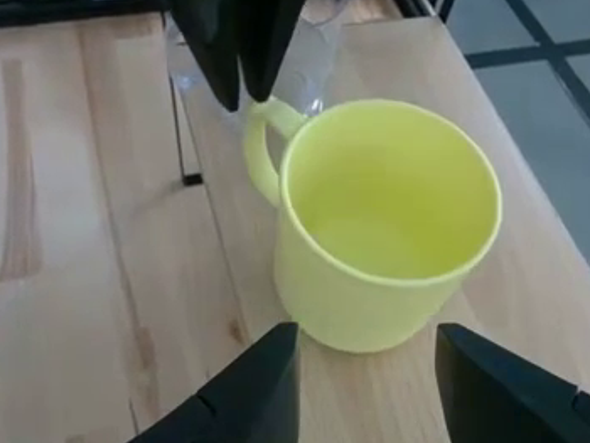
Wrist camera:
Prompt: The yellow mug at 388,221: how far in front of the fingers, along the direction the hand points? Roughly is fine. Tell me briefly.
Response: Looks like 16 centimetres.

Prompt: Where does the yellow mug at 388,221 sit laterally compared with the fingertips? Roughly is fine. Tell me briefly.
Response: About 2 centimetres right, I think.

